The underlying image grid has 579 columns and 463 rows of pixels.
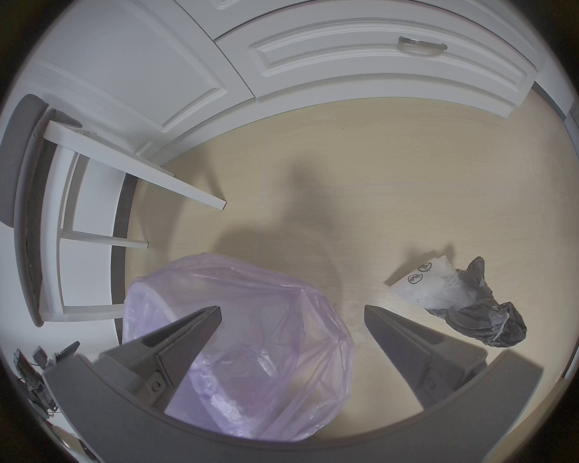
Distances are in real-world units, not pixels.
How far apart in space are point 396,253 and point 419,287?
0.08m

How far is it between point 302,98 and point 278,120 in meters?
0.09

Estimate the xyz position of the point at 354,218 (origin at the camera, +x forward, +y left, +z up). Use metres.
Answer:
(0.285, -0.124, 0.026)

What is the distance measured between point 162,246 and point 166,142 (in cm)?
39.7

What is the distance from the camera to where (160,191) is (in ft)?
1.86

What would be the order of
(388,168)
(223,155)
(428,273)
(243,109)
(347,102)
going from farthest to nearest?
1. (223,155)
2. (243,109)
3. (347,102)
4. (388,168)
5. (428,273)

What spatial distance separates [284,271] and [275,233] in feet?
0.27

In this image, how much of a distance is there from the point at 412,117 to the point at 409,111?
20 mm

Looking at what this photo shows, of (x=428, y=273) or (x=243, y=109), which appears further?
(x=243, y=109)

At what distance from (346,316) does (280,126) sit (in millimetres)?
484

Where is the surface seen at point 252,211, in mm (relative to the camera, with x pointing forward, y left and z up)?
(368, 87, 49)

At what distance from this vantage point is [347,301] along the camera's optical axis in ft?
0.87

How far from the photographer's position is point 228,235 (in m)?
0.38

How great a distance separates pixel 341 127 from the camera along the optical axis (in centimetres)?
32.0

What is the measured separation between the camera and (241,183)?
1.300ft

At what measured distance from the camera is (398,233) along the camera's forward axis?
0.823 feet

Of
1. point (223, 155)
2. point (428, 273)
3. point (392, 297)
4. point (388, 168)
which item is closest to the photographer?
point (428, 273)

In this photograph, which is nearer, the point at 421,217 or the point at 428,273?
the point at 428,273

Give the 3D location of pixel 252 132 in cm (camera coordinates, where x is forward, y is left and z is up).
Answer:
(41.5, 11.0, 30.0)

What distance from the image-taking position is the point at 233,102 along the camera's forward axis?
0.33 metres

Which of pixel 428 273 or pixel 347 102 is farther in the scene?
pixel 347 102

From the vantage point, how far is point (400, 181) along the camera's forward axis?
0.26m

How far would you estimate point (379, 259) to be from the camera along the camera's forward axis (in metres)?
0.26
